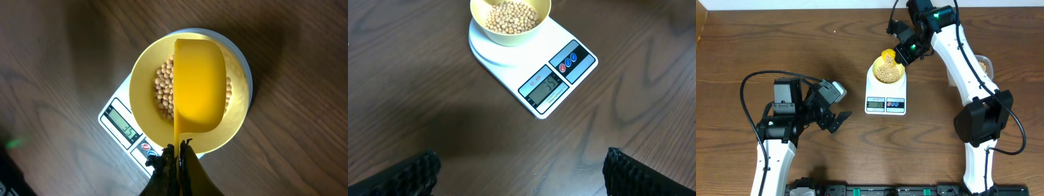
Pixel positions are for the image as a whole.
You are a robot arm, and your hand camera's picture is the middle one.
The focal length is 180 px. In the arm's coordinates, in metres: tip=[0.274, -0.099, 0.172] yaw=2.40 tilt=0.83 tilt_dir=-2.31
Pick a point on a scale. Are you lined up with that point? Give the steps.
Scale: pixel (563, 81)
Going straight down, the gripper lands at: (522, 165)
Gap right in the image ≈ 0.064 m
Gap up in the image ≈ 0.127 m
Image right, in the arm's axes = (cos(yaw), sin(yaw)) = (cos(2.40), sin(2.40)) = (-0.737, 0.675)
Image up, in the arm's axes = (-sin(yaw), cos(yaw)) = (-0.675, -0.737)
Move = gap right × image right + gap up × image up = 0.064 × (-0.737, 0.675) + 0.127 × (-0.675, -0.737) = (-0.133, -0.050) m
Target = tip + move = (0.274, -0.099) + (-0.133, -0.050) = (0.141, -0.149) m
Length of the move = √((-0.133)² + (-0.050)²) = 0.142 m
Lined up (within 0.02 m)? 0.142 ≥ 0.02, so no
